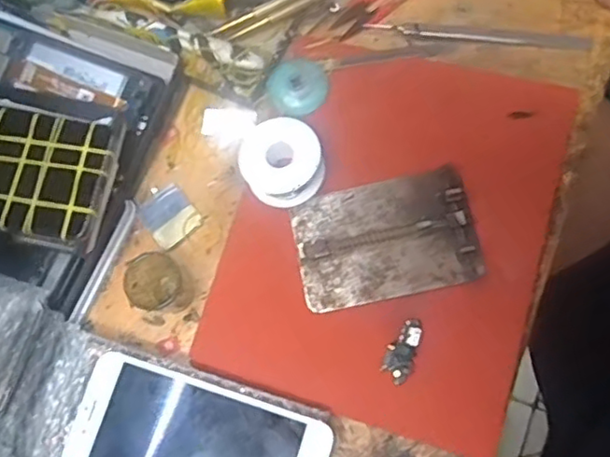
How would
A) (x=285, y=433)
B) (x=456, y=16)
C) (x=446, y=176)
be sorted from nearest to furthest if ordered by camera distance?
(x=285, y=433) → (x=446, y=176) → (x=456, y=16)

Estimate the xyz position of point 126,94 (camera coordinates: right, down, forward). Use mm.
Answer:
(-127, -95, 442)

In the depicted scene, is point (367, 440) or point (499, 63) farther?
point (499, 63)

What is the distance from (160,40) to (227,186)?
0.119 metres

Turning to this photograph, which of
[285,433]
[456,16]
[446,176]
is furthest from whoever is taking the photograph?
[456,16]

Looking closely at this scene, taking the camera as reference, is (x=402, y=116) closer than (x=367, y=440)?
No

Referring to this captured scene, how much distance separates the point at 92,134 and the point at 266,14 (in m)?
0.163

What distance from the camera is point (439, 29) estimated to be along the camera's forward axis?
46.1cm

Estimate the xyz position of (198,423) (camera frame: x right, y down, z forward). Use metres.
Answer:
(-0.066, 0.121, 0.384)

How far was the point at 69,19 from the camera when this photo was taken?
46.8 centimetres

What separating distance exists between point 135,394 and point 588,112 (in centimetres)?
35.5

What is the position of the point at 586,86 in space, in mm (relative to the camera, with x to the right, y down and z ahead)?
(192, -98, 435)

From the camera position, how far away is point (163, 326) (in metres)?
0.433

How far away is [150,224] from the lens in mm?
451

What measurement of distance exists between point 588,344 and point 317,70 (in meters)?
0.274

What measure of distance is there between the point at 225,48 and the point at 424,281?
21.8cm

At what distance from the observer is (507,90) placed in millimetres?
439

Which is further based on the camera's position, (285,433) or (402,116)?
(402,116)

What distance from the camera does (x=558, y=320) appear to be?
45.7cm

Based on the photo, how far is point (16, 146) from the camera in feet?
1.261

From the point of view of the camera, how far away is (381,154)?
0.458 m

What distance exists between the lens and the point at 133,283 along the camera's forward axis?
1.312 feet

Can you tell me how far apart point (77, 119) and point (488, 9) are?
298 millimetres
